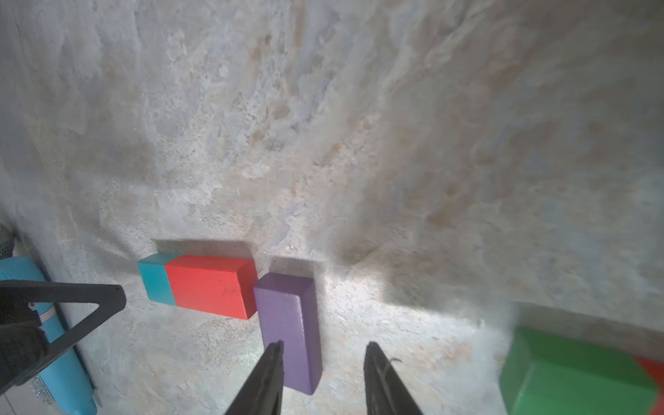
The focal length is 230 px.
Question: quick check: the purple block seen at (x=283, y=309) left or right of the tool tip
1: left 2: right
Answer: 1

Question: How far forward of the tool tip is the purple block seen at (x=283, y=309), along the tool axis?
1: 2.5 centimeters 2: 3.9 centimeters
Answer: 1

